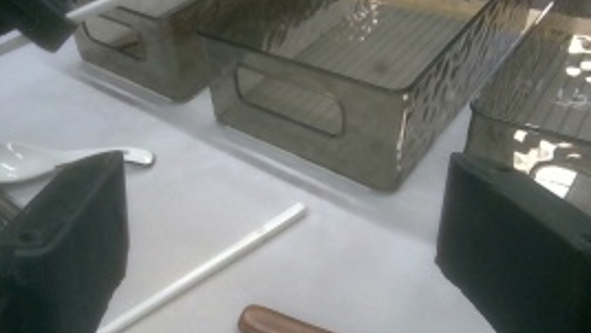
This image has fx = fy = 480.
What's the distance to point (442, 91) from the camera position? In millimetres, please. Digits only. 302
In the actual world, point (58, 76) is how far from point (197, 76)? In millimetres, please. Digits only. 154
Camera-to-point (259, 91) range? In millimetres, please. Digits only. 350
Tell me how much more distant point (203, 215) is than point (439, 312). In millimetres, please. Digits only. 52
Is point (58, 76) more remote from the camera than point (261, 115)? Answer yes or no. yes
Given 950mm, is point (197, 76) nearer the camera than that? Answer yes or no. yes
